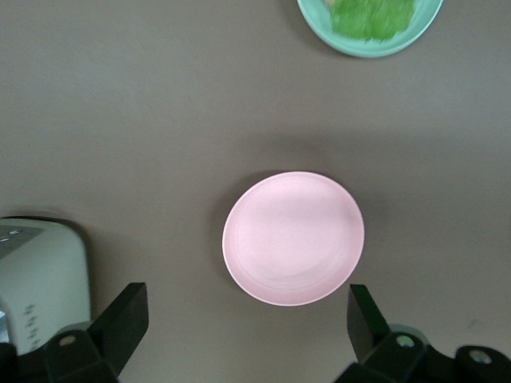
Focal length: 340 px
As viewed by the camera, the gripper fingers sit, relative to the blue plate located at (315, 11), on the left.
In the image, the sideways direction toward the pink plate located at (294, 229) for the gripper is right.
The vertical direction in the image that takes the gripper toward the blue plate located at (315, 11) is up.
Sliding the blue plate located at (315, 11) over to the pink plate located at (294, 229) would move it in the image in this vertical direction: down.
